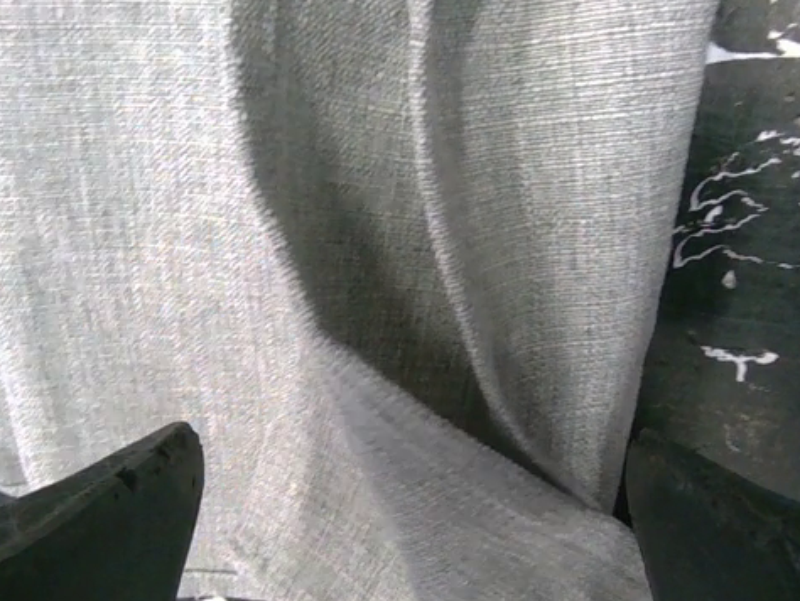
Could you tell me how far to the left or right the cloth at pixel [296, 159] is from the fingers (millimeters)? Roughly 26 millimeters left for the cloth at pixel [296, 159].
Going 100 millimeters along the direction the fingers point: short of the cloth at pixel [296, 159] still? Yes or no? No
